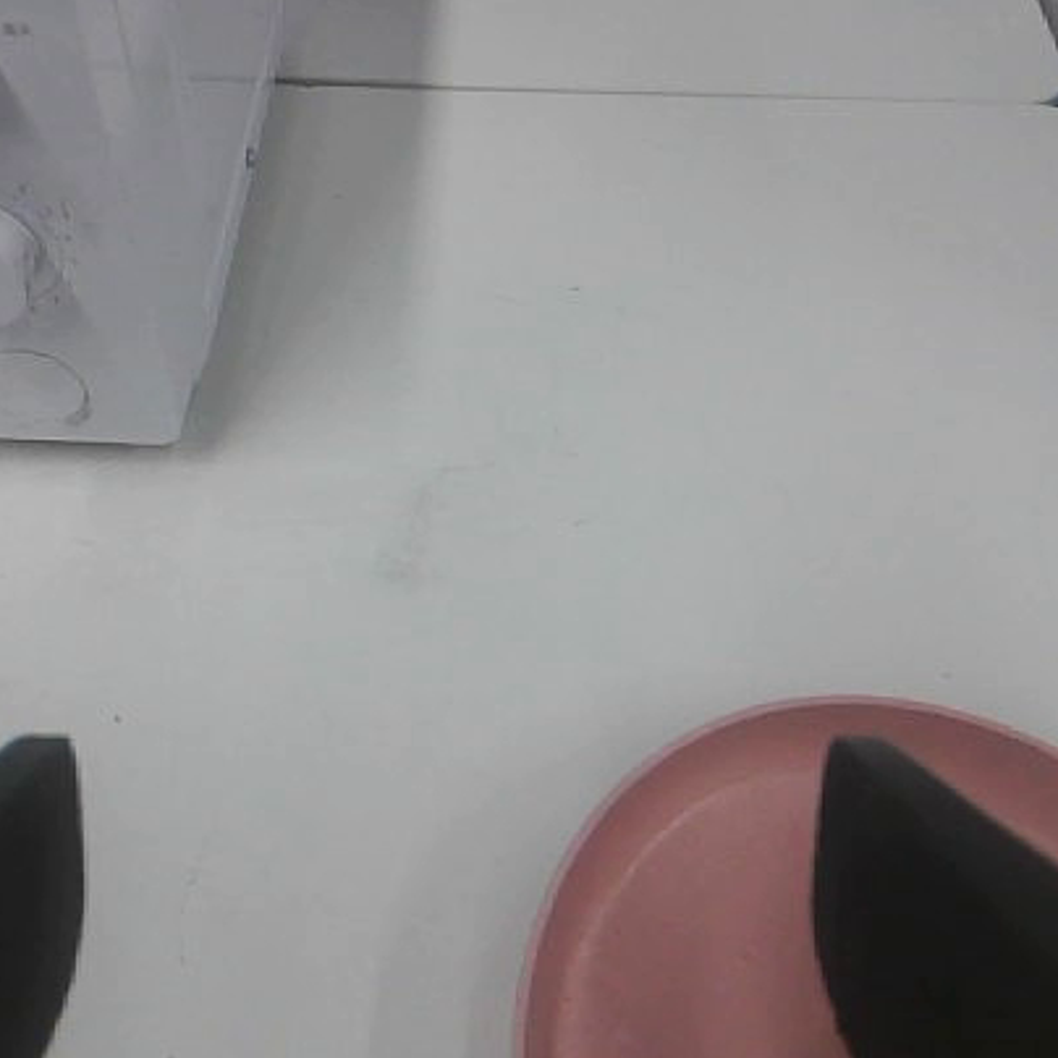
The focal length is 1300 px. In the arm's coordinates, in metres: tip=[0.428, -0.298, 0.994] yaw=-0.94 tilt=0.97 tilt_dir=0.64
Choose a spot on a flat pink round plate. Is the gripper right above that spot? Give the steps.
Flat pink round plate: pixel (718, 959)
Spot straight below the gripper: below the image
Offset right in the image: about 0.079 m
Offset up in the image: about 0.055 m
Image right, in the arm's axes = (cos(yaw), sin(yaw)) = (cos(-0.94), sin(-0.94)) = (0.590, -0.808)
Image up, in the arm's axes = (-sin(yaw), cos(yaw)) = (0.808, 0.590)
Move = offset right * image right + offset up * image up = 0.079 * (0.590, -0.808) + 0.055 * (0.808, 0.590) = (0.091, -0.031) m
Goal = tip + move = (0.428, -0.298) + (0.091, -0.031) = (0.519, -0.329) m
Distance to move = sqrt(0.091^2 + (-0.031)^2) = 0.096 m
Lined up (within 0.02 m)? 0.096 >= 0.02, so no
